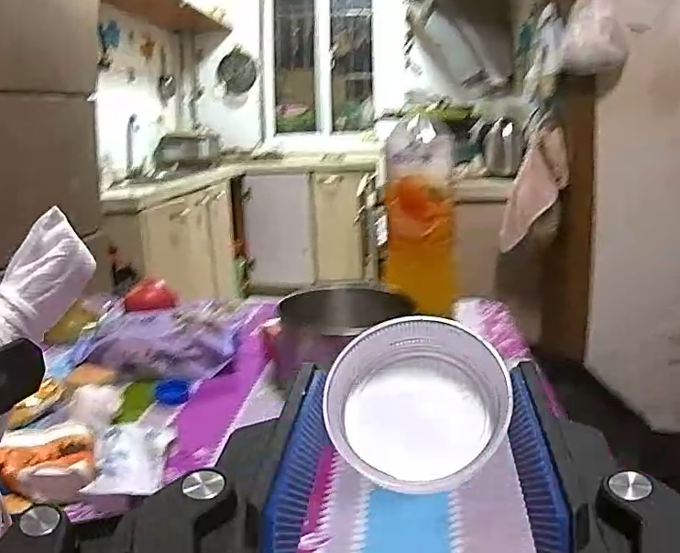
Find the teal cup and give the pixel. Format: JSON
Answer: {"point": null}
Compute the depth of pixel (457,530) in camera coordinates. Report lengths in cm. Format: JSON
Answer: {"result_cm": 34.8}
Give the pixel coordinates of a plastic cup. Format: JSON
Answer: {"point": [418, 403]}
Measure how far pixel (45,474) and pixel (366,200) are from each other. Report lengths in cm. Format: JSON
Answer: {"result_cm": 178.7}
